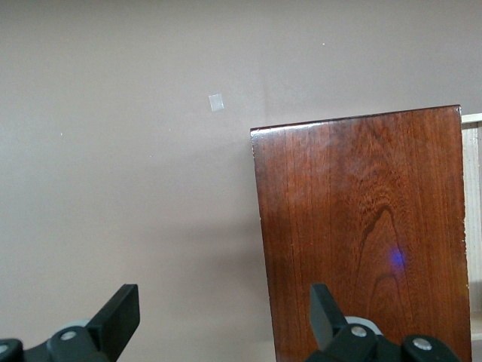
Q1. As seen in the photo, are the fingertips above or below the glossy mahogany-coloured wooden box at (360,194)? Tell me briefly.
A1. In the photo, the fingertips are below the glossy mahogany-coloured wooden box at (360,194).

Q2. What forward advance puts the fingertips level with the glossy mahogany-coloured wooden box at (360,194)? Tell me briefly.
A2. Approximately 0.202 m.

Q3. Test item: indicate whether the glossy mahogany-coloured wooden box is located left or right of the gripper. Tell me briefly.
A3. Going by the photo, right.

